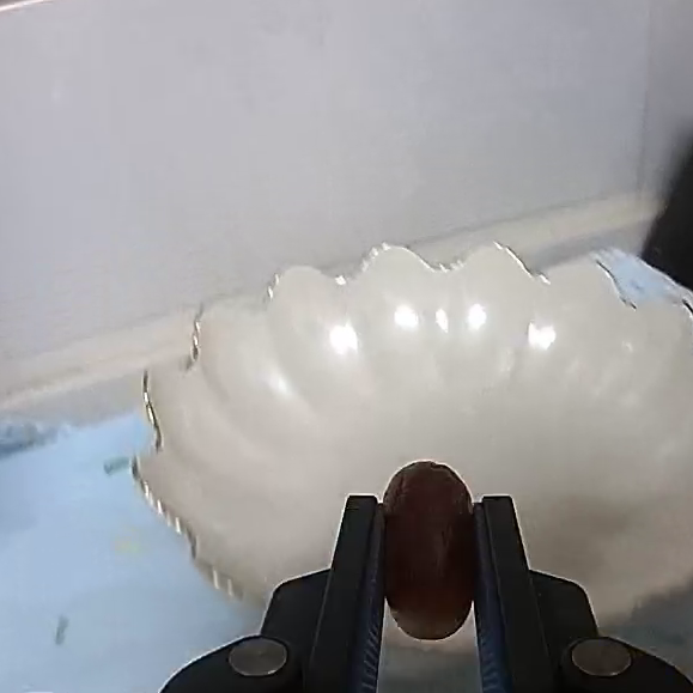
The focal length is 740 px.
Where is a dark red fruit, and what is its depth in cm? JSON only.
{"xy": [425, 502], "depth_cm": 12.3}
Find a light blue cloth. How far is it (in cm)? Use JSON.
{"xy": [6, 561], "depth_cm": 31.0}
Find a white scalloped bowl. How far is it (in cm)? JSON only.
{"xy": [585, 405], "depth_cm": 39.9}
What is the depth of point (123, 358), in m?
0.398
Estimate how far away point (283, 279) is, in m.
0.416
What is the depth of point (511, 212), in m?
0.516
